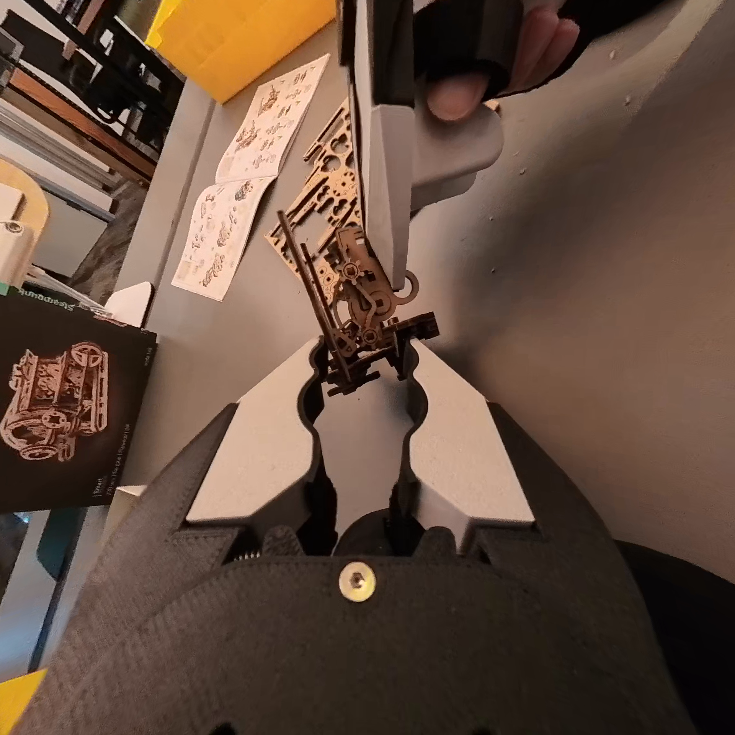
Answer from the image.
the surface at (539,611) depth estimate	47 mm
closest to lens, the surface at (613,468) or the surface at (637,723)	the surface at (637,723)
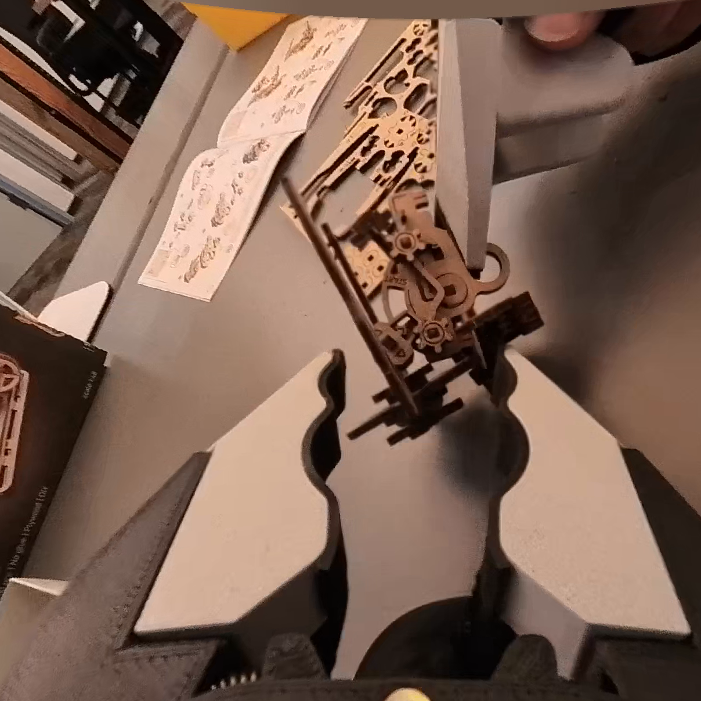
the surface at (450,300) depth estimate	140 mm
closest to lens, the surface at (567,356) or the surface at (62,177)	the surface at (567,356)
